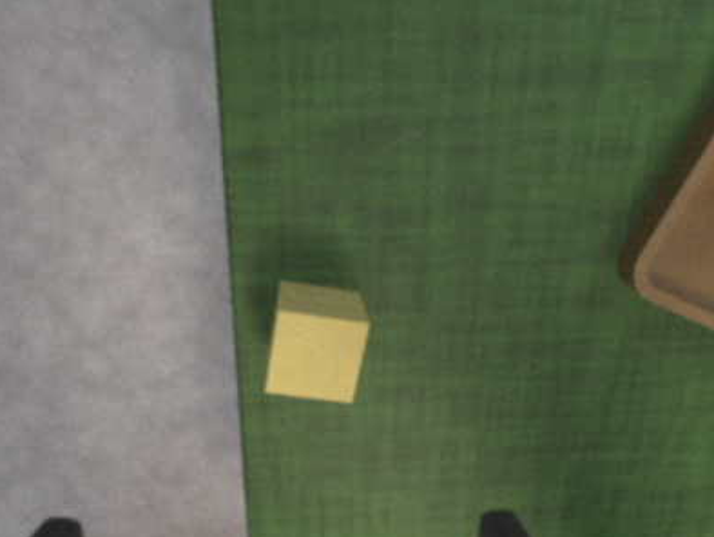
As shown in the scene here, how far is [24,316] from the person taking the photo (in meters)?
1.149

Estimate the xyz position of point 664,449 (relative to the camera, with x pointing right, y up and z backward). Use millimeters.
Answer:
(149, -88, -276)

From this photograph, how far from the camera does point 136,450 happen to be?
1273mm

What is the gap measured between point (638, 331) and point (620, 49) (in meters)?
0.119

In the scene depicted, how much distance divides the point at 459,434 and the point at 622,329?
8.6cm

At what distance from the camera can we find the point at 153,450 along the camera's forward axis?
1.278m

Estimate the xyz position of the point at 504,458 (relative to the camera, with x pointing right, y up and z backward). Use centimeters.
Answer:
(7.0, -9.0, -26.8)

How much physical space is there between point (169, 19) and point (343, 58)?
949 mm

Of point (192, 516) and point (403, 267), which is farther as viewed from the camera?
point (192, 516)

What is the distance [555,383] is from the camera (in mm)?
258

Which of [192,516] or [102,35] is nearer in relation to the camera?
[102,35]

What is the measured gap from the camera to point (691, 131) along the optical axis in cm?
22.9

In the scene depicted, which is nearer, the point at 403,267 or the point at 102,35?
the point at 403,267

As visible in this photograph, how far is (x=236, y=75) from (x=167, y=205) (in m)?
0.970

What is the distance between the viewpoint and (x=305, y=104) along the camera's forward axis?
8.25 inches

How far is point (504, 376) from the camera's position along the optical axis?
10.01 inches

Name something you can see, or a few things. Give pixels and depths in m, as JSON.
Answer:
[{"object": "cube", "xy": [316, 341], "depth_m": 0.203}]

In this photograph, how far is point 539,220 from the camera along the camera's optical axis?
0.766 ft
